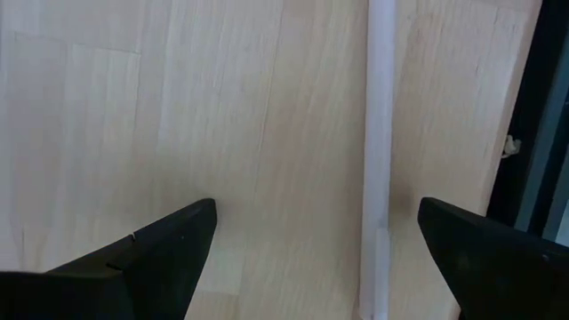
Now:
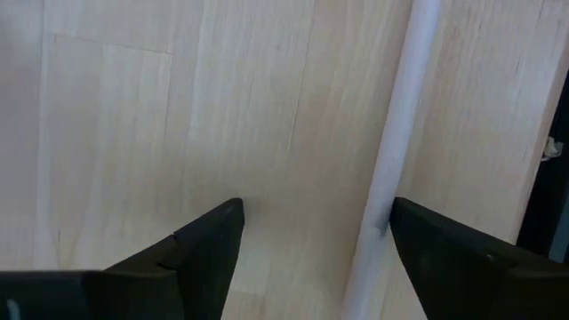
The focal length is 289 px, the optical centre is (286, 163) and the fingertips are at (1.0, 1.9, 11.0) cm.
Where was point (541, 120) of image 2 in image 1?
[500, 121]
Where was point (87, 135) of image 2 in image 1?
[52, 135]
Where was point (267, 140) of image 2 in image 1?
[238, 140]
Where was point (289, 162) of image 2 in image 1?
[260, 162]
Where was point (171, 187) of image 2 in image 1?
[141, 188]
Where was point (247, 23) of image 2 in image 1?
[216, 25]
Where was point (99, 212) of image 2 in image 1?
[66, 213]
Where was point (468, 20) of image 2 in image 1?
[431, 24]
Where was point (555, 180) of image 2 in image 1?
[516, 177]
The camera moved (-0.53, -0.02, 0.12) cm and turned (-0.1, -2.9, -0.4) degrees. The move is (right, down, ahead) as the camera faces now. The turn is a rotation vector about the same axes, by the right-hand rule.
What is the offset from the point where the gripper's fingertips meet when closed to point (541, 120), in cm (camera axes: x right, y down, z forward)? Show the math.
Match in image 1: (500, 121)
Lens distortion: small
With the camera's turn undone = (500, 121) rotated by (0.1, 2.9, 0.4) degrees = (524, 120)
Parallax in x = 524 - 541 = -17 px
Pixels from centre = 524 - 286 = 238 px
Depth = (focal length * move right - pixels from centre * move ahead) / parallax = (289 * (-0.53) - 238 * 0.12) / (-17) = (-153.17 - 28.56) / (-17) = -181.73 / (-17) = 10.7 cm
Right of the camera: about 9.6 cm
Down from the camera: about -1.6 cm
Offset = (right, down, depth) - fingertips = (9.6, -1.6, 10.7) - (1.0, 1.9, 11.0) = (8.6, -3.5, -0.3) cm
Would closing now pinch that exact spot? no
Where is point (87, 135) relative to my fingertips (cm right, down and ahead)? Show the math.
Match in image 1: (52, 135)
Lens distortion: small
With the camera's turn undone = (52, 135) rotated by (0.1, 2.9, 0.4) degrees = (75, 134)
Parallax in x = 75 - 87 = -12 px
Pixels from centre = 75 - 286 = -211 px
Depth = (focal length * move right - pixels from centre * move ahead) / parallax = (289 * (-0.53) - (-211) * 0.12) / (-12) = (-153.17 - (-25.32)) / (-12) = -127.85 / (-12) = 10.7 cm
Right of the camera = (x - centre x) * depth / focal length = (87 - 286) * 10.7 / 289 = -7.4 cm
Down from the camera = (y - centre y) * depth / focal length = (135 - 163) * 10.7 / 289 = -1.0 cm
Offset = (right, down, depth) - fingertips = (-7.4, -1.0, 10.7) - (1.0, 1.9, 11.0) = (-8.4, -2.9, -0.3) cm
Would closing now pinch that exact spot? no
